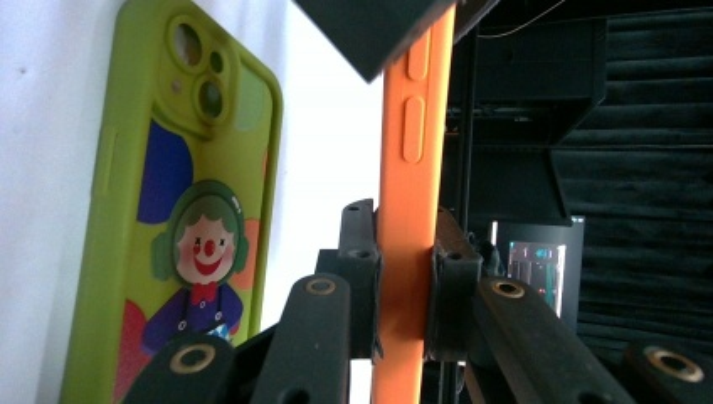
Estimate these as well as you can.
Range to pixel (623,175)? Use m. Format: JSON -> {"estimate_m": 2.1}
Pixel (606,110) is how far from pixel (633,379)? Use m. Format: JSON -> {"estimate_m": 2.5}
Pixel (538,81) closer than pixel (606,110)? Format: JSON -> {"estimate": true}
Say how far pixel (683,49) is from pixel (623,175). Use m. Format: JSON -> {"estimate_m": 0.7}
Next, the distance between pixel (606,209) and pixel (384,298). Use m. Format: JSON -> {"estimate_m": 2.5}
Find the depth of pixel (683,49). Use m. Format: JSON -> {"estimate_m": 2.0}
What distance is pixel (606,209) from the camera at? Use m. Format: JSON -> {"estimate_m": 2.1}
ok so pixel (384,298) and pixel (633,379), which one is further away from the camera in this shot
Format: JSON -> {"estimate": "pixel (384,298)"}
